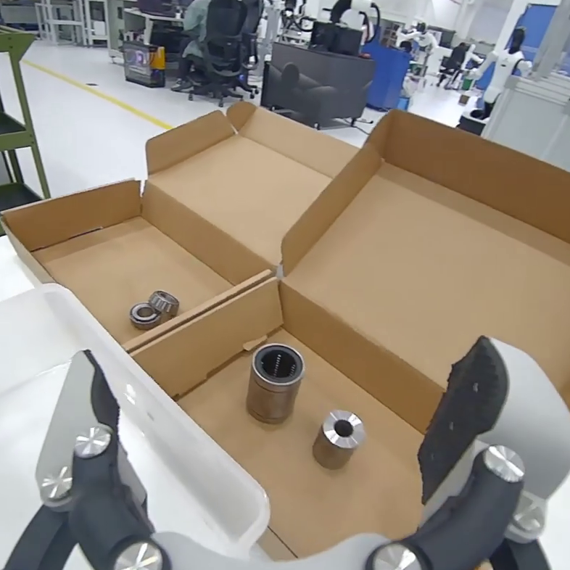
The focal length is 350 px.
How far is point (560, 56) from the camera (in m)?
1.884
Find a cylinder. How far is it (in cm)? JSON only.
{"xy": [270, 406], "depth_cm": 33.8}
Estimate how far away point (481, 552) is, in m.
0.061
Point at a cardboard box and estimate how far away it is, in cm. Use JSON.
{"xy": [238, 178], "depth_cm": 56.4}
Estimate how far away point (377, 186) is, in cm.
42.3
